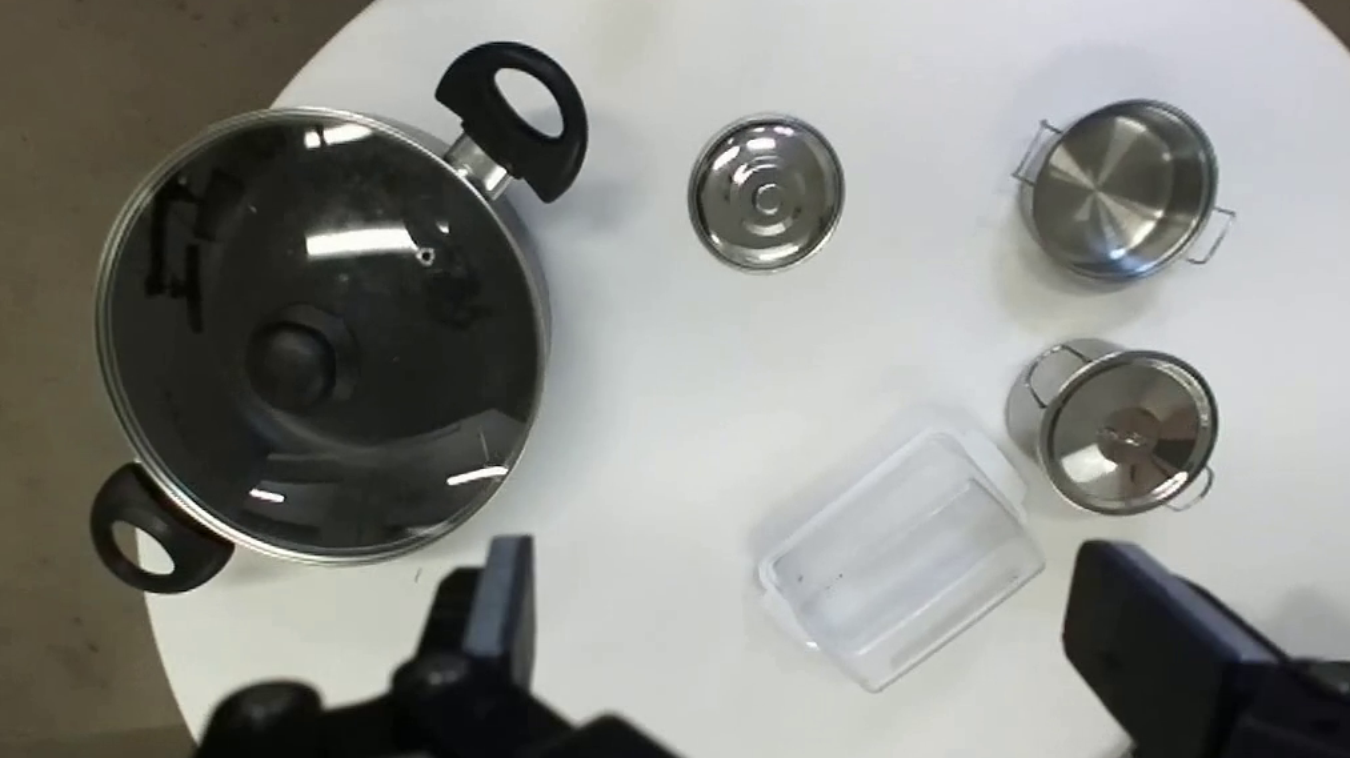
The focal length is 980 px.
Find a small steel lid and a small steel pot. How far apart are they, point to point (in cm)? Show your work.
Small steel lid: at (768, 196), depth ≈ 58.3 cm
Small steel pot: at (1120, 188), depth ≈ 56.6 cm
Difference across the image ≈ 20.1 cm
Depth difference = 58.3 - 56.6 = 1.7 cm
Straight-line distance = sqrt(difference across the image^2 + depth difference^2) = sqrt(20.1^2 + 1.7^2) = 20.2 cm
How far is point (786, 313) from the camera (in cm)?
61.4
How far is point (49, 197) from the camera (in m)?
1.366
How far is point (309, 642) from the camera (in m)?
0.716
